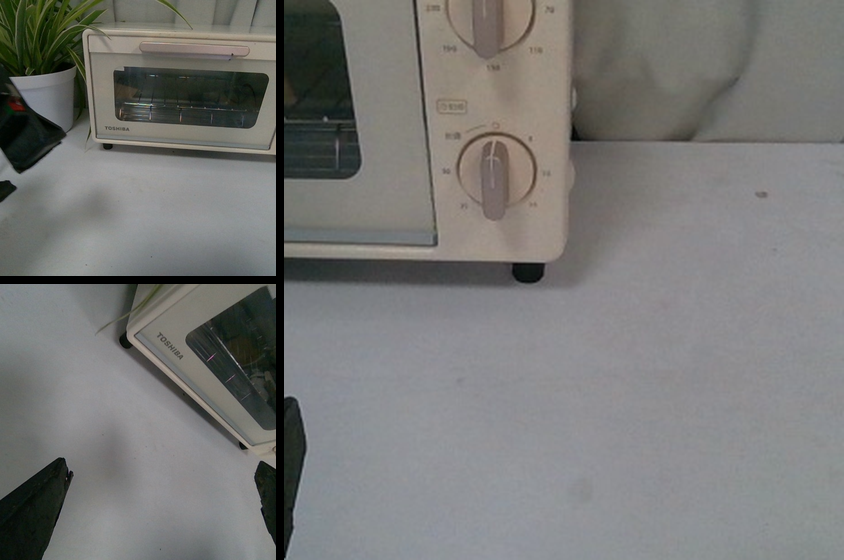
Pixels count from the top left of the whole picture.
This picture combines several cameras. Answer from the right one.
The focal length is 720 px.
> Given the point at (707,254) and the point at (308,212), return the one closer to the camera.
the point at (308,212)
> Straight-line distance, the point at (812,82) to the point at (538,147) (m)?
0.291 m
> What's the distance from my viewpoint to the point at (832,323) (m)?
0.376 m
